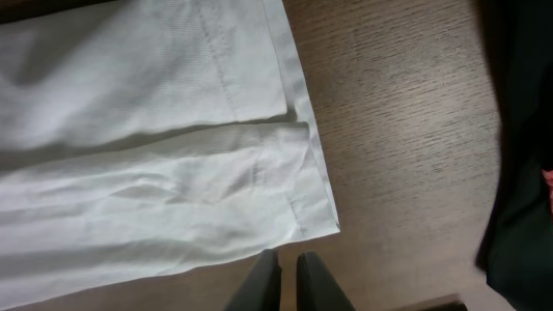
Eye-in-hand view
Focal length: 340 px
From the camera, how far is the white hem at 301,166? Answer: 199 mm
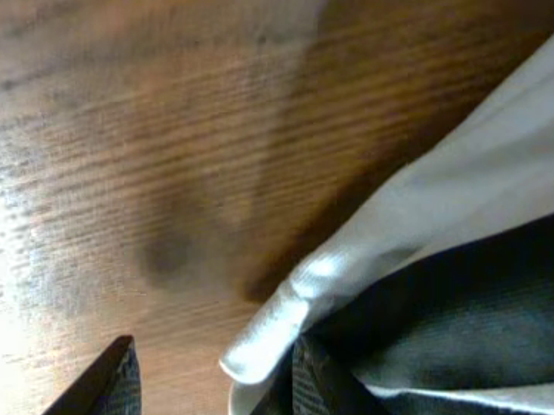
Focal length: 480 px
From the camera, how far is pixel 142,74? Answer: 68 mm
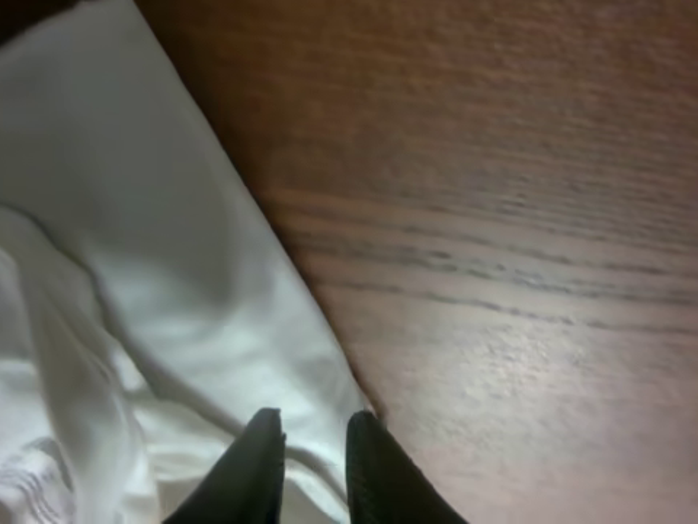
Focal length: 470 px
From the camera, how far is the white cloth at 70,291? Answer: 133 mm
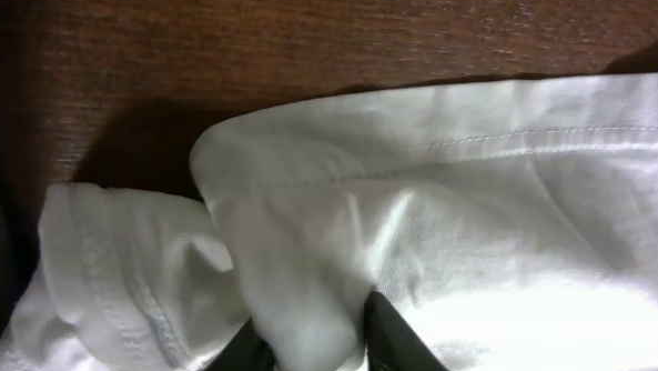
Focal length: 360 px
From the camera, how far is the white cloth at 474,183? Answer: 104 mm
